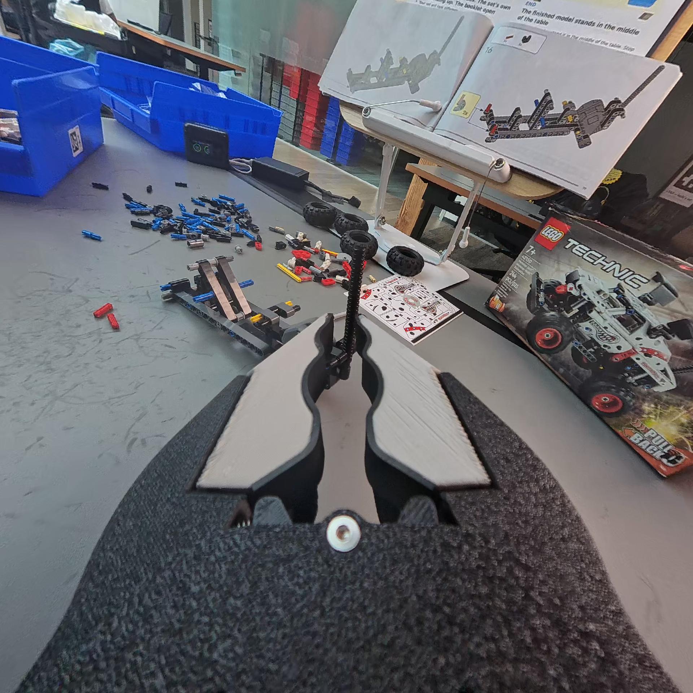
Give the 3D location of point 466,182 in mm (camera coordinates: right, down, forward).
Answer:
(690, -946, 1677)

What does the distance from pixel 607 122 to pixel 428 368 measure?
38.7 centimetres

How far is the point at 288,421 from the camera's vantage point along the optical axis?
79 millimetres

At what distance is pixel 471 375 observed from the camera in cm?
29.9

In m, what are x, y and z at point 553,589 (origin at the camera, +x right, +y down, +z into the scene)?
(0.032, 0.038, 0.045)

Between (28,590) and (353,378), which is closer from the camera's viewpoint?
(28,590)

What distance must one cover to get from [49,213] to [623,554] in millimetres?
582

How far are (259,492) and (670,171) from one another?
3269 millimetres

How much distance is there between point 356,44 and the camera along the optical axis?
15.74 inches

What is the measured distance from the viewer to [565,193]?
1.910 metres

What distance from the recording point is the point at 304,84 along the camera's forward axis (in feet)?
14.099

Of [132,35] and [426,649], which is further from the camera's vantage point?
[132,35]

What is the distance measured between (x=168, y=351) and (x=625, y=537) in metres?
0.358

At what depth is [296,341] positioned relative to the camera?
111mm

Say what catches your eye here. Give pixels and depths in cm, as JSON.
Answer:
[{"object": "sticker sheet", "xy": [408, 307], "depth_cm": 36.8}, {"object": "open instruction booklet", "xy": [544, 94], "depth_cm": 31.4}, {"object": "black ridged antenna", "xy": [354, 300], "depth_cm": 16.7}, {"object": "grey table", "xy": [75, 375], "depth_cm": 18.4}]

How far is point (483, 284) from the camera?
0.497 m

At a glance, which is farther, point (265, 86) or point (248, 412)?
point (265, 86)

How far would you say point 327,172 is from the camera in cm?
388.5
